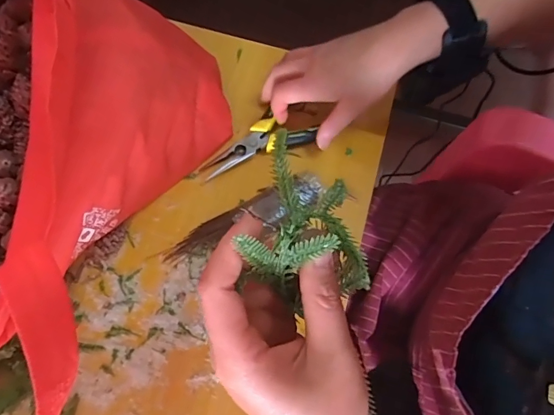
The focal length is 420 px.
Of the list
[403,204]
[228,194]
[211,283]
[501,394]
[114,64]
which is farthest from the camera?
[403,204]

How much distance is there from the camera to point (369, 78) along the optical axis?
362mm

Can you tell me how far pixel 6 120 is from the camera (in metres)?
0.34

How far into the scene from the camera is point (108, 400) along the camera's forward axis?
34.8 centimetres

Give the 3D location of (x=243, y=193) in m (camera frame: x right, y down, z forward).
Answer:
(-0.033, -0.014, 0.415)

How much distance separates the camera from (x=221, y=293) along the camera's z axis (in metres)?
0.18

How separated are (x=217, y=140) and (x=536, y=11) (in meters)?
0.29

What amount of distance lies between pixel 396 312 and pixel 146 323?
0.25 metres

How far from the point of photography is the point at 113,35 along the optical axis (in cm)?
32.3

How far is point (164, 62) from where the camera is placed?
35.1 cm

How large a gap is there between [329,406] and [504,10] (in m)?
0.32

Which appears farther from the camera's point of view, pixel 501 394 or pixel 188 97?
pixel 188 97

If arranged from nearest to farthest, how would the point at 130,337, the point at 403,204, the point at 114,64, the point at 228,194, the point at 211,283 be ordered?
the point at 211,283 → the point at 114,64 → the point at 130,337 → the point at 228,194 → the point at 403,204

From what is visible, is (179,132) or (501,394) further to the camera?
(179,132)

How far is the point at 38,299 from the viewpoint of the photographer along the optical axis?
179 millimetres

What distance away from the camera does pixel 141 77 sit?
1.091 ft

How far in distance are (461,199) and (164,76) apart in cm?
31.7

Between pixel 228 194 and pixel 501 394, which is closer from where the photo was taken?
pixel 501 394

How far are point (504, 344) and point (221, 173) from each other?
10.95 inches

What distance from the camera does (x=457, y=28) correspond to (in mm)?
330

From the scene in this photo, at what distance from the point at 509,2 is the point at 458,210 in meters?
0.20

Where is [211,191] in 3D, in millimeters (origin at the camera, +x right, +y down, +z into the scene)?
(-64, -16, 412)

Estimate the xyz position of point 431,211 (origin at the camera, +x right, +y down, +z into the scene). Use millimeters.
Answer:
(162, 5, 441)
